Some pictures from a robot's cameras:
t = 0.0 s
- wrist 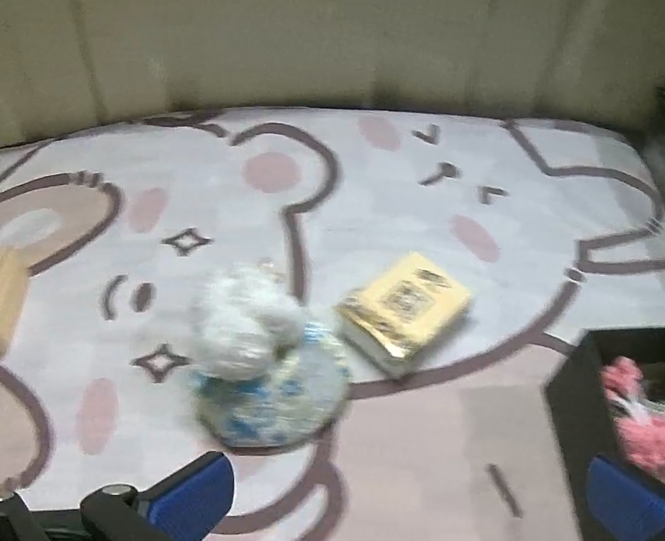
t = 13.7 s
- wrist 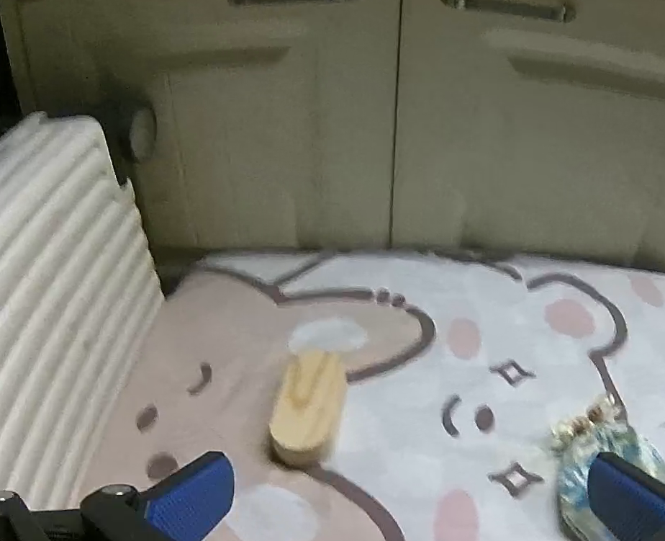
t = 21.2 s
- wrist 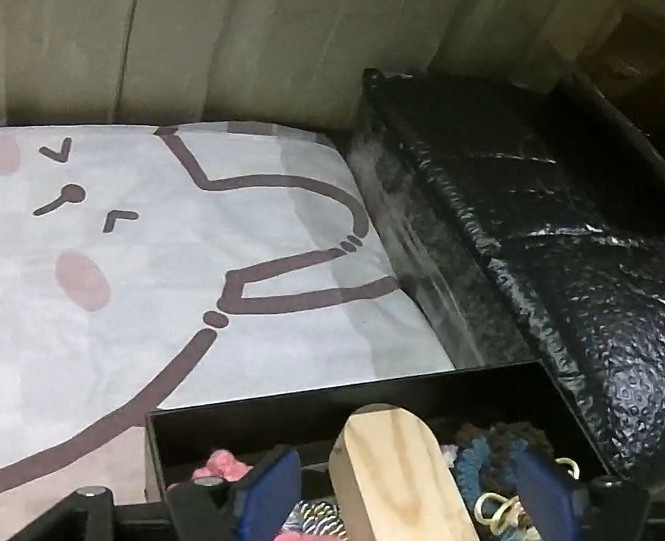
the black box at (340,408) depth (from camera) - 223 millimeters.
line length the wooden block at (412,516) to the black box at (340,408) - 57 millimeters.
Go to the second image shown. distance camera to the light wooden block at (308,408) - 363 millimeters.
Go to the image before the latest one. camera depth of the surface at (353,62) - 422 millimeters.
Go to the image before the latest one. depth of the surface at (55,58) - 430 millimeters.
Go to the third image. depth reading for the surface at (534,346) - 272 millimeters.
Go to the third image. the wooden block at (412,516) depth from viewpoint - 187 millimeters.
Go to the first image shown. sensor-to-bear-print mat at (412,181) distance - 440 millimeters.
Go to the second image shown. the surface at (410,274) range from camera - 499 millimeters.
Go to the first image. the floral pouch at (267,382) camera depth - 289 millimeters.
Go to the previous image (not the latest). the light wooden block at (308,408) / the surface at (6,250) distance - 228 millimeters.
